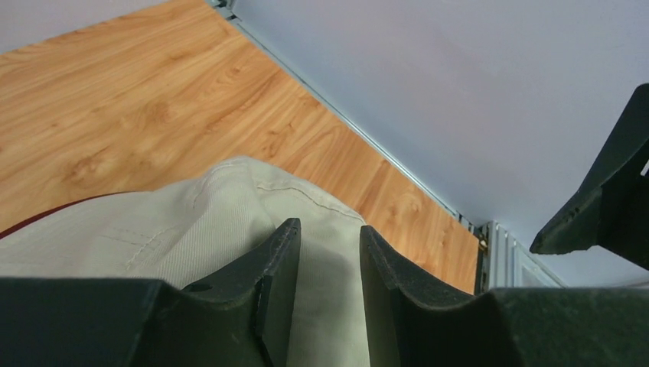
1. Camera-to-surface at (x=363, y=180) range?
566 millimeters
2. I want to know how far the surface at (x=335, y=300) is from the camera.
146 millimeters
3. Is the surface at (x=550, y=222) or the surface at (x=106, y=187) the nearer one?
The surface at (x=550, y=222)
4. Let me know the depth of the surface at (x=573, y=280).
756 millimeters
5. does the surface at (x=194, y=273) exceed 61 millimeters in distance from the camera
(yes/no)
Yes
